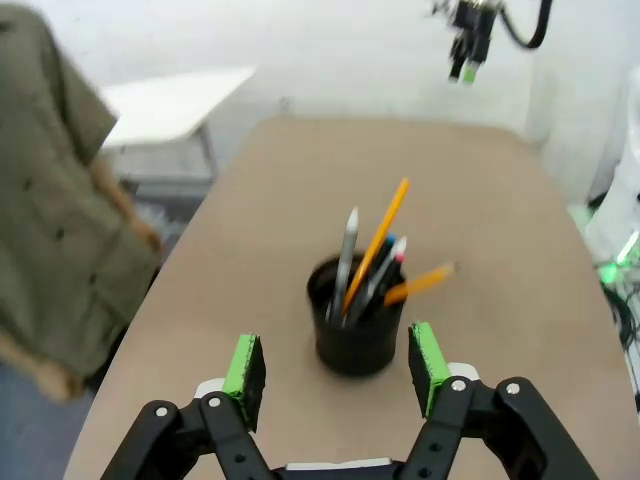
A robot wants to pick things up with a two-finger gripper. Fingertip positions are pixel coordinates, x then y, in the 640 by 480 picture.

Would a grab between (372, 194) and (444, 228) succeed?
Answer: No

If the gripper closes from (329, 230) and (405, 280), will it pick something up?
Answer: Yes

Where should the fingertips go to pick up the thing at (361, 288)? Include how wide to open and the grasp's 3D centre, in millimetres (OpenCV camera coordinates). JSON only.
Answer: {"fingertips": [[333, 240], [414, 296]], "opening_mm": 90, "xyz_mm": [43, 18, 296]}

